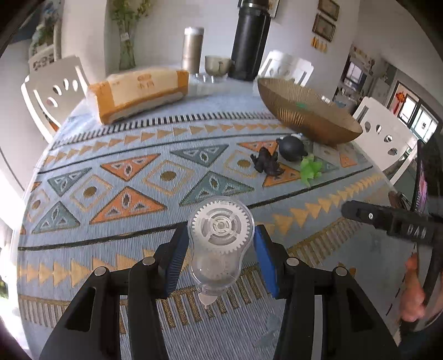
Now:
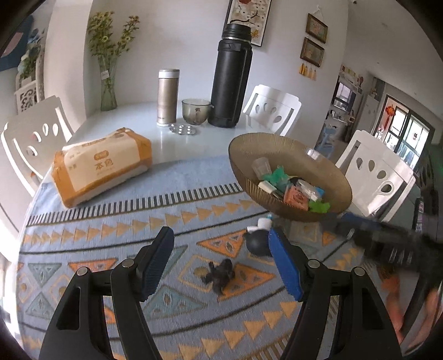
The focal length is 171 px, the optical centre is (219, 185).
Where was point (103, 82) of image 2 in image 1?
[122, 44]
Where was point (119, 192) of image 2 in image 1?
[156, 112]
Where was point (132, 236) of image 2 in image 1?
[174, 138]
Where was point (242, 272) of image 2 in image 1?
[280, 167]
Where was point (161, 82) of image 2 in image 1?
[186, 38]
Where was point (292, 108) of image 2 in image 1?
[305, 72]
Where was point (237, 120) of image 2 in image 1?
[255, 74]
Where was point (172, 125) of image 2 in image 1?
[196, 75]
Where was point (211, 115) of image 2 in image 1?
[231, 69]
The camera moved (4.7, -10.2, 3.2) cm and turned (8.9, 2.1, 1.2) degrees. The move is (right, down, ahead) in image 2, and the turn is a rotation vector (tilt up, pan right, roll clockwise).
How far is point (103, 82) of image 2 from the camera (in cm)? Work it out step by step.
Match in image 1: (122, 44)
Lens distortion: too large to triangulate
Depth by eye ≈ 56.1 cm
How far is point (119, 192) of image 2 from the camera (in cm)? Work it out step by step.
Match in image 1: (156, 112)
Lens distortion: too large to triangulate
Depth by eye ≈ 26.8 cm
